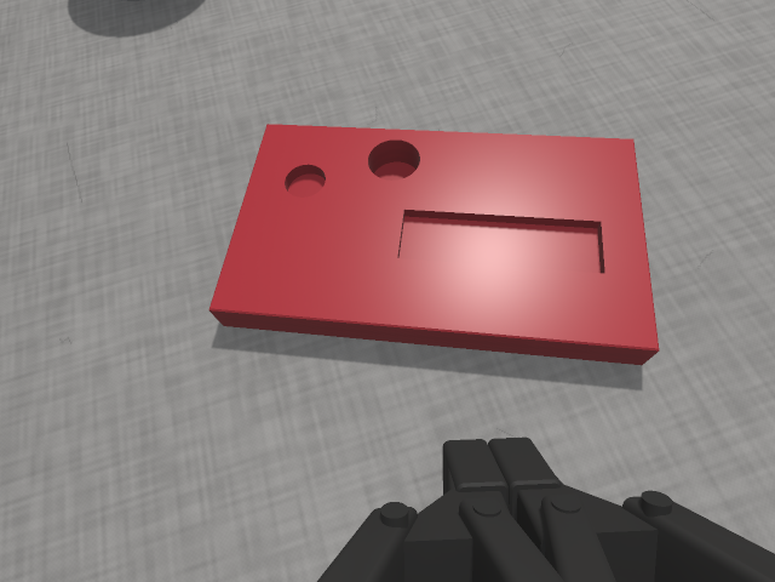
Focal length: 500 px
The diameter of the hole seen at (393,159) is 1.9 centimetres.
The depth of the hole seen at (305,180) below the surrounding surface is 0.5 centimetres.
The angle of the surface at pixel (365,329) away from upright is 2°.
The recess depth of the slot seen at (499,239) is 0.4 centimetres.
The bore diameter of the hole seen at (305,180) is 1.5 centimetres.
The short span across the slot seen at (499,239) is 1.9 centimetres.
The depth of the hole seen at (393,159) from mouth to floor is 1.2 centimetres.
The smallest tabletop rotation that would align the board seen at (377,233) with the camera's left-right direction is 7°.
